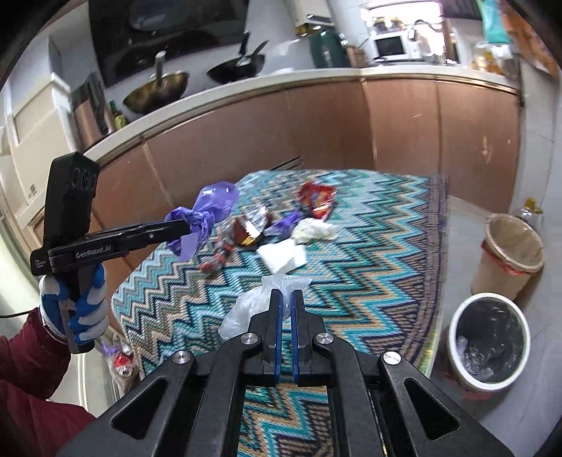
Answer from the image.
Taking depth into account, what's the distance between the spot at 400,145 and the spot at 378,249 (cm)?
107.8
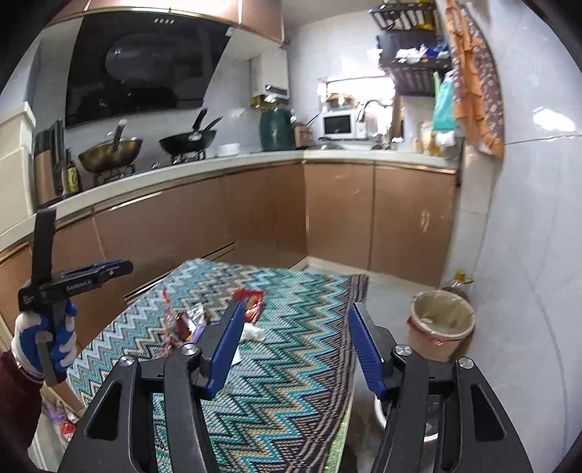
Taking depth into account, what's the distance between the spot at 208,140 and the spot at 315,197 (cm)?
73.1
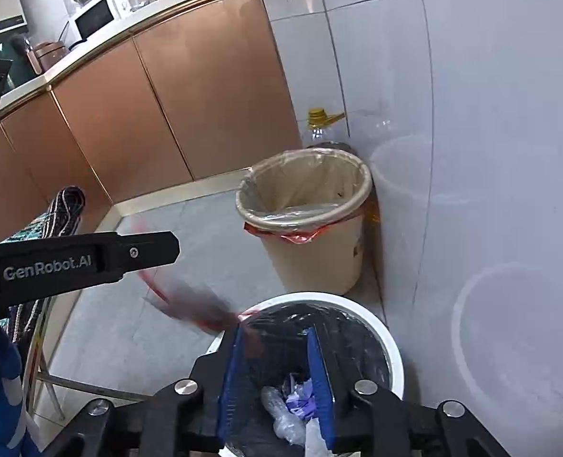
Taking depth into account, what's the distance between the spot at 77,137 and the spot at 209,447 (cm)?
133.5
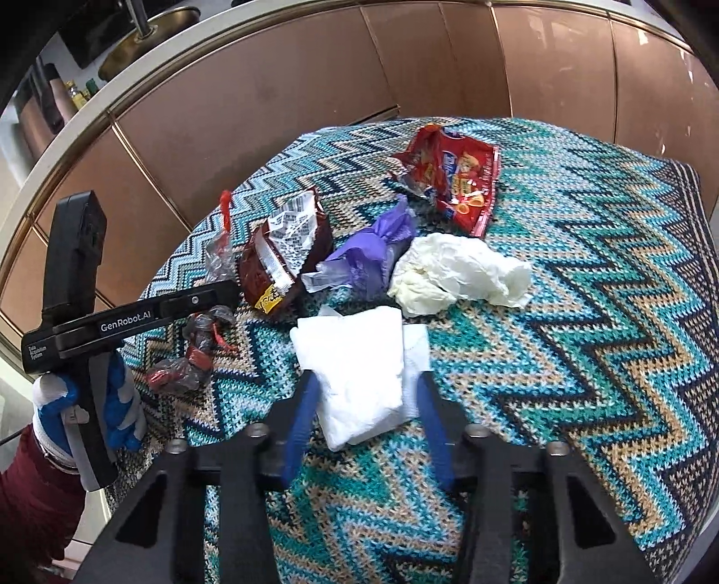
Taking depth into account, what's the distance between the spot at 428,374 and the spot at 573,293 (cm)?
9.5
